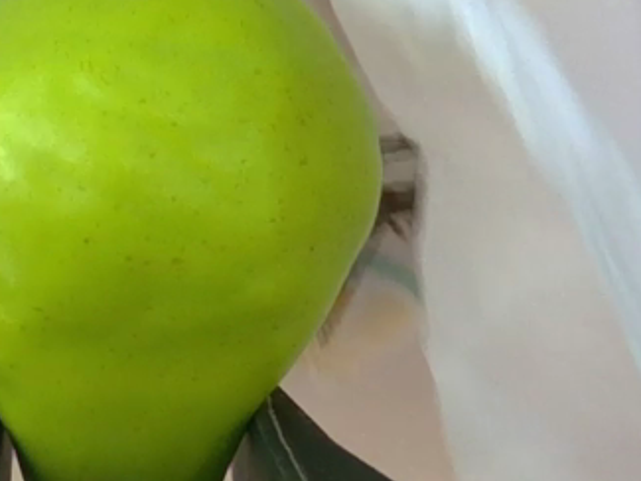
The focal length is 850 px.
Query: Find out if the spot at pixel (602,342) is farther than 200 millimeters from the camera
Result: Yes.
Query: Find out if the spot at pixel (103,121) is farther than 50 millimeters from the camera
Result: Yes.
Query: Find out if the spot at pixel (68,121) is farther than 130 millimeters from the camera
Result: No.
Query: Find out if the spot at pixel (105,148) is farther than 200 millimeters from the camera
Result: No.
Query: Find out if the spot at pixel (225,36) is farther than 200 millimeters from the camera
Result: No.
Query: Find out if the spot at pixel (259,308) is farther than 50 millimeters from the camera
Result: Yes.
